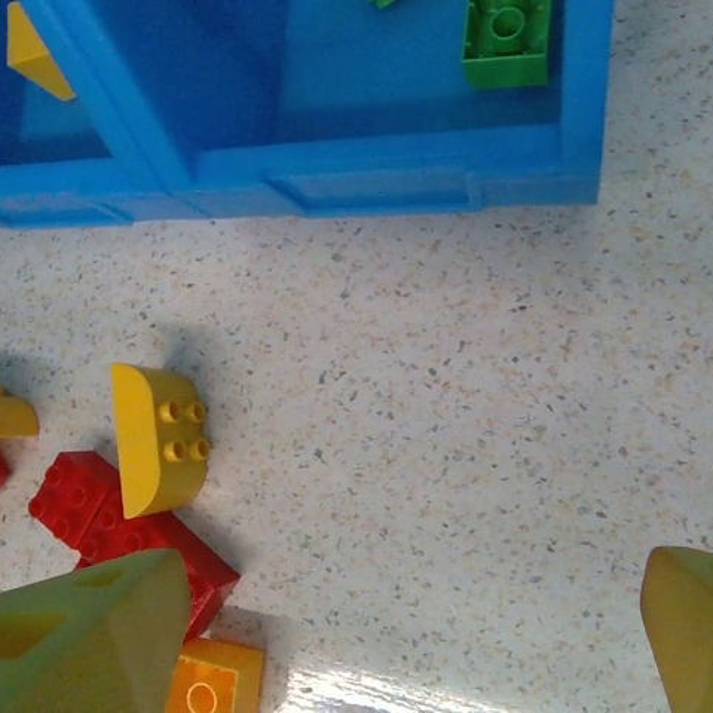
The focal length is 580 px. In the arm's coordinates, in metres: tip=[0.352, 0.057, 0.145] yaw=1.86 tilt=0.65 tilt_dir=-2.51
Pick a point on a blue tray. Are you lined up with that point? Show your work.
Blue tray: pixel (219, 107)
Spot straight below the gripper: (501, 503)
Offset right in the picture ≈ -0.095 m
Offset up in the picture ≈ 0.149 m
Picture right, in the arm's axes = (cos(yaw), sin(yaw)) = (cos(1.86), sin(1.86)) = (-0.285, 0.958)
Picture up, in the arm's axes = (-sin(yaw), cos(yaw)) = (-0.958, -0.285)
Move = offset right × picture right + offset up × picture up = -0.095 × (-0.285, 0.958) + 0.149 × (-0.958, -0.285) = (-0.116, -0.133) m
Target = tip + move = (0.352, 0.057) + (-0.116, -0.133) = (0.236, -0.076) m
Distance to move = √((-0.116)² + (-0.133)²) = 0.176 m
Lined up (within 0.02 m)? 0.176 ≥ 0.02, so no
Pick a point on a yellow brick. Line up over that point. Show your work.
Yellow brick: pixel (159, 409)
Spot straight below the gripper: (501, 503)
Offset right in the picture ≈ -0.133 m
Offset up in the picture ≈ 0.037 m
Picture right, in the arm's axes = (cos(yaw), sin(yaw)) = (cos(1.86), sin(1.86)) = (-0.285, 0.958)
Picture up, in the arm's axes = (-sin(yaw), cos(yaw)) = (-0.958, -0.285)
Move = offset right × picture right + offset up × picture up = -0.133 × (-0.285, 0.958) + 0.037 × (-0.958, -0.285) = (0.002, -0.138) m
Target = tip + move = (0.352, 0.057) + (0.002, -0.138) = (0.354, -0.081) m
Distance to move = √(0.002² + (-0.138)²) = 0.138 m
Lined up before the move (within 0.02 m)? 0.138 ≥ 0.02, so no
